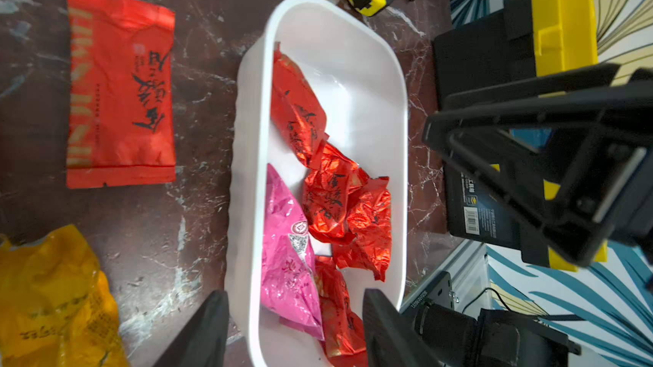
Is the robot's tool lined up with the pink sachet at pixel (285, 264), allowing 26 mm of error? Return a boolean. false
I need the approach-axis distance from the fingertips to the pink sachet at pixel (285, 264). The along-axis distance from the fingertips to the pink sachet at pixel (285, 264) works out to 0.066 m.
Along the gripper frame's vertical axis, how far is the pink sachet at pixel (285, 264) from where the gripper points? The up/down offset of the pink sachet at pixel (285, 264) from the tool axis, in the tool frame, is 0.057 m down.
